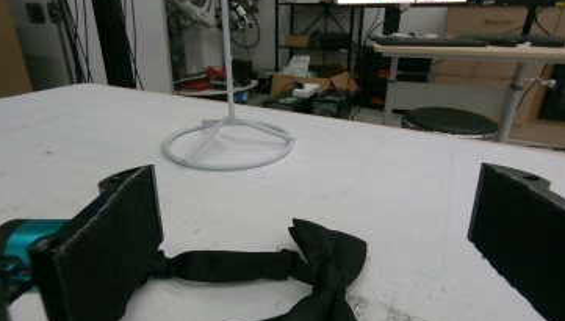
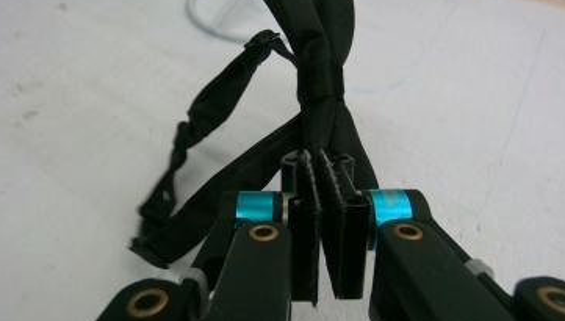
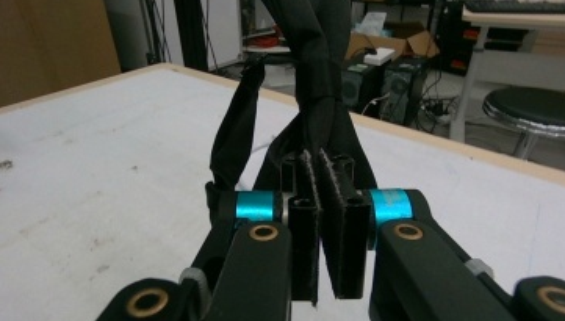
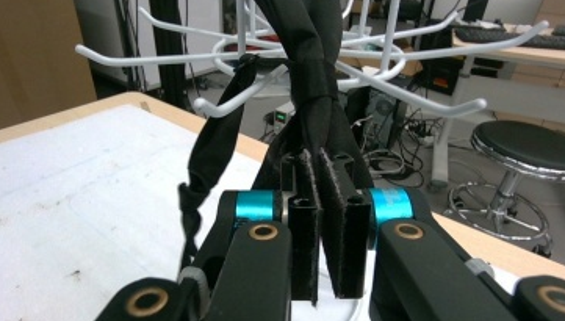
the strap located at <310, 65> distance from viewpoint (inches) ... 5.7
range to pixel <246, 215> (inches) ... 3.3
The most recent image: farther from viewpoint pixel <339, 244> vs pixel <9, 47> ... pixel <9, 47>
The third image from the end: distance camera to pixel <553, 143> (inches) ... 8.0
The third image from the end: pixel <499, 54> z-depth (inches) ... 10.2
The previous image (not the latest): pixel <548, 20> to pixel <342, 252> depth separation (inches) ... 40.0
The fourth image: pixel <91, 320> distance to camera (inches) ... 10.2
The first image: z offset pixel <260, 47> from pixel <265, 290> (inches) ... 131.0
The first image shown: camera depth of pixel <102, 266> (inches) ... 2.5
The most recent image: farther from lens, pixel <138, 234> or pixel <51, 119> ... pixel <51, 119>
